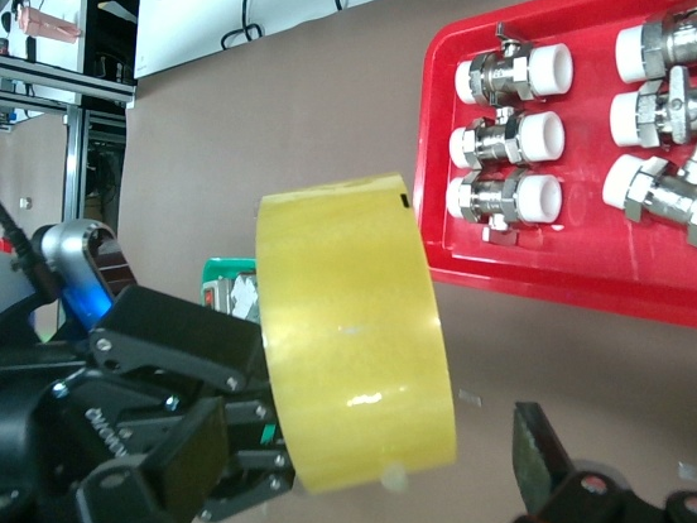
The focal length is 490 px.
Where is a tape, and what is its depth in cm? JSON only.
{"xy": [349, 311], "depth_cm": 13.2}
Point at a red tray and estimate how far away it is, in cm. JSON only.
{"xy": [599, 260], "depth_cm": 41.1}
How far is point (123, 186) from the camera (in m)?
1.292
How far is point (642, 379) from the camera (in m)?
0.387
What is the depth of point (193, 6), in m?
1.019
